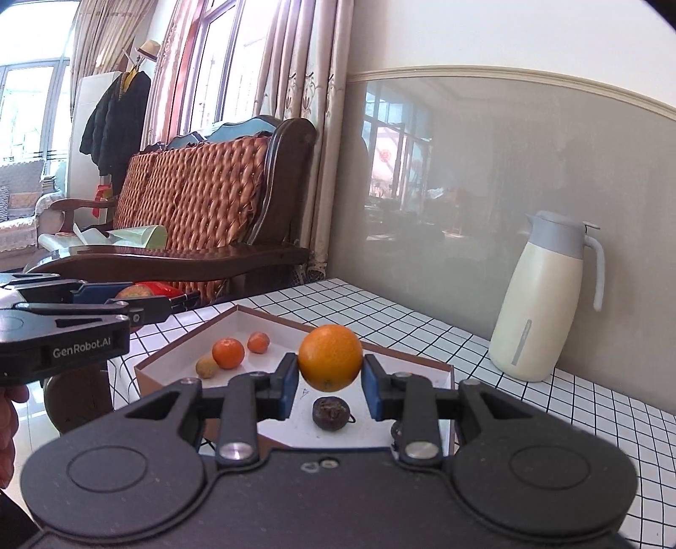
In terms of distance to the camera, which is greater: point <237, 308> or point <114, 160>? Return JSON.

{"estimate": "point <114, 160>"}

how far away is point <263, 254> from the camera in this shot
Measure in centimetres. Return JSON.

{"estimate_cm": 69.9}

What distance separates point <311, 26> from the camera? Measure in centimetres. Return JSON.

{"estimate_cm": 68.7}

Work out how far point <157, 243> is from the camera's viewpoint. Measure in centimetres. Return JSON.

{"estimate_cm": 97.3}

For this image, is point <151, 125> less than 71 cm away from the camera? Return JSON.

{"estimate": false}

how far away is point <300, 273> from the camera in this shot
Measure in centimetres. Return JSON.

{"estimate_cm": 85.9}

